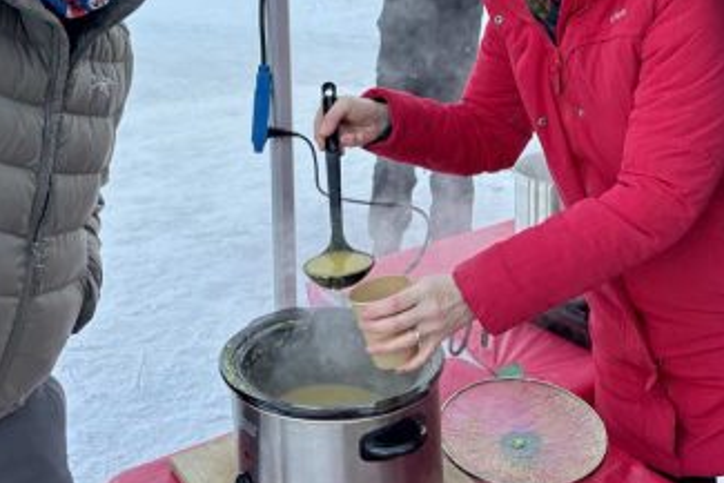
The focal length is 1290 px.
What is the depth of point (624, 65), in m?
1.72
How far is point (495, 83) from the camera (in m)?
2.08
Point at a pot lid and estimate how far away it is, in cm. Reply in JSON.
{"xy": [522, 435], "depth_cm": 178.1}
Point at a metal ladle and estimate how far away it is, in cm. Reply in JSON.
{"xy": [337, 250], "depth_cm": 186.1}
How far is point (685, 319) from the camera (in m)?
1.78
